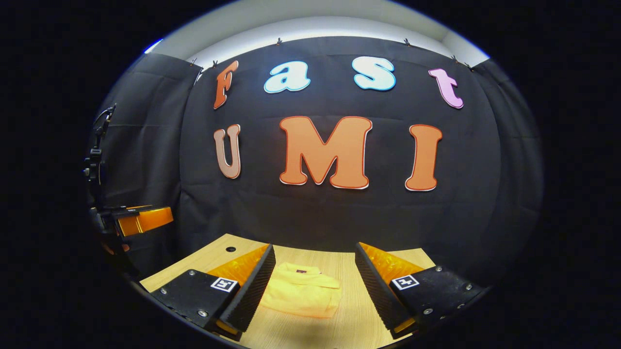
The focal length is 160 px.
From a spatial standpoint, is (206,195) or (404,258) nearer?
(404,258)

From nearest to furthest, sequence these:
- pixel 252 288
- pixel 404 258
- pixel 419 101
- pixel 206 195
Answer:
pixel 252 288 < pixel 419 101 < pixel 404 258 < pixel 206 195

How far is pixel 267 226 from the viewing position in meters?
0.72

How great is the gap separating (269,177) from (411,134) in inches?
24.02

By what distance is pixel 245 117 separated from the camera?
61.2cm

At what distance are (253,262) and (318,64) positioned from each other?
2.431ft

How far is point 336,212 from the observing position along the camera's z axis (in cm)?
61.6

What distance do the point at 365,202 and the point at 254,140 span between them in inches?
21.48

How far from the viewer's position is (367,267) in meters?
0.10

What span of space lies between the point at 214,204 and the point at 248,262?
0.81 meters

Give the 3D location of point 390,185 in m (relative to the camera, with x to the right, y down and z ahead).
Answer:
(0.303, 0.031, 0.538)

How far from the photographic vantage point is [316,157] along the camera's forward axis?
572 millimetres

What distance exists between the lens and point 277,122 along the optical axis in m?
0.58

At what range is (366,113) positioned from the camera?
49.6 centimetres

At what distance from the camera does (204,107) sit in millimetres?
678

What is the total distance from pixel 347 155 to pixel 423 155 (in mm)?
303

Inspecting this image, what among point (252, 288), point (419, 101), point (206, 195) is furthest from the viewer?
point (206, 195)

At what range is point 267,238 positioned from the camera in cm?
74.4

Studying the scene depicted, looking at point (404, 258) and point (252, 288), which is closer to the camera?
point (252, 288)

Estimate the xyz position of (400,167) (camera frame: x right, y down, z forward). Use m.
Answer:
(0.332, -0.048, 0.512)

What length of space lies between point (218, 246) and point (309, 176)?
25.58 inches

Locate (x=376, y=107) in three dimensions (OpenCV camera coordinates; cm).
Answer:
(24.1, -29.8, 48.1)
